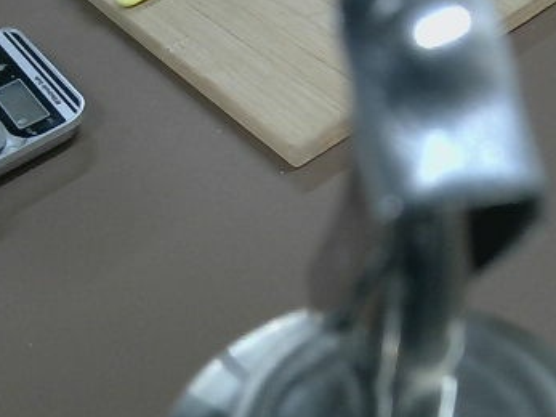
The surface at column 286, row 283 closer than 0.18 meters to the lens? No.
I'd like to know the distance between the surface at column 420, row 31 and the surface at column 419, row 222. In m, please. 0.031 meters.
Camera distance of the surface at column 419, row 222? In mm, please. 104 millimeters.
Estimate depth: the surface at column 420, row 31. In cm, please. 11.5 centimeters.
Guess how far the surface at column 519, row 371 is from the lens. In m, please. 0.152 meters.
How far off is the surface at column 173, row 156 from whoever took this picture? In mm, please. 462 millimeters.
